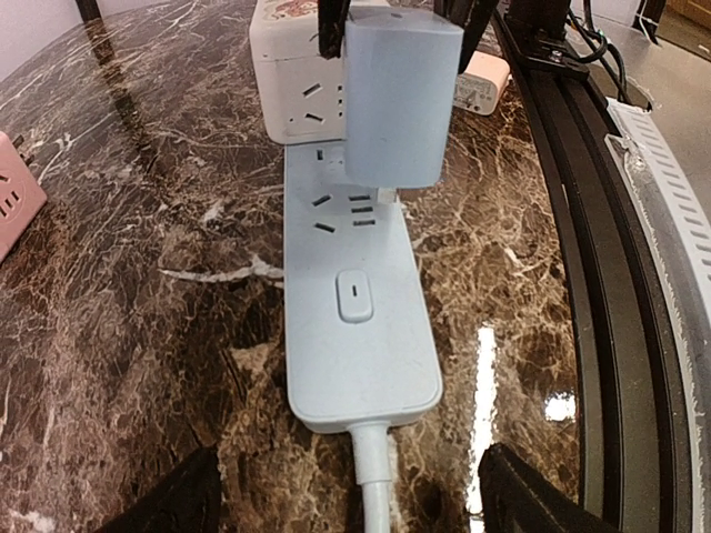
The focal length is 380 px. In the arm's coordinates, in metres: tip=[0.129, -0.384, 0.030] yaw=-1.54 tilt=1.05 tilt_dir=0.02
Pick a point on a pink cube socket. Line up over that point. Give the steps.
Pink cube socket: at (23, 197)
Spot straight below the gripper: (355, 471)
Gap right in the image ≈ -0.195 m
Gap up in the image ≈ 0.126 m
Image right, in the arm's axes = (cos(yaw), sin(yaw)) = (cos(-1.54), sin(-1.54)) = (0.031, -1.000)
Image up, in the arm's axes = (-sin(yaw), cos(yaw)) = (1.000, 0.031)
Move = gap right × image right + gap up × image up = -0.195 × (0.031, -1.000) + 0.126 × (1.000, 0.031) = (0.120, 0.199) m
New position = tip + move = (0.129, -0.384) + (0.120, 0.199) = (0.249, -0.185) m
Length of the move = √(0.120² + 0.199²) = 0.232 m
Lined up before moving (within 0.02 m)? 0.232 ≥ 0.02, so no
